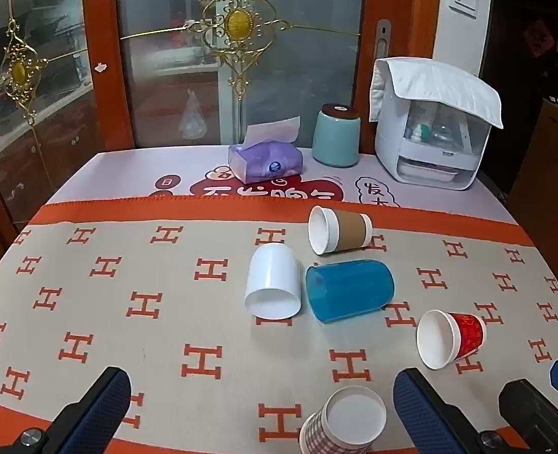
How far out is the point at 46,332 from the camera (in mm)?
323

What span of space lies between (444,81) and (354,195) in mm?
329

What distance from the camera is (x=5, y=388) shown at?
24.4 centimetres

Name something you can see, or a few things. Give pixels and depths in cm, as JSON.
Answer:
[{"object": "checked cup", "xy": [342, 428], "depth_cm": 20.0}]

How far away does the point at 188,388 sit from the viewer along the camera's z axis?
29.4cm

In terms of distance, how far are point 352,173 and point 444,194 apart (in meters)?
0.232

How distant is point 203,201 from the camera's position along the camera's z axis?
0.577 meters

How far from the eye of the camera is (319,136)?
0.706 meters

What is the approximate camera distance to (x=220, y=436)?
254mm

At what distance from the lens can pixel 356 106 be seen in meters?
0.766

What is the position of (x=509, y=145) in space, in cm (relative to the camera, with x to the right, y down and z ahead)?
(196.9, -80.0, 210.1)

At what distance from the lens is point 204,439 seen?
0.817 feet

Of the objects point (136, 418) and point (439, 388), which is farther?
point (439, 388)

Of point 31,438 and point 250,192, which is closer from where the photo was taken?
point 31,438

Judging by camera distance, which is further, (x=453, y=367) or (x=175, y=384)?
(x=453, y=367)

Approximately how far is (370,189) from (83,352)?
0.604 meters

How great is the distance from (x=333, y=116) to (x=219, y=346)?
541mm

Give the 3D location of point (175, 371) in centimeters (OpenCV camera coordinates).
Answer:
(-11.6, 15.8, 30.9)
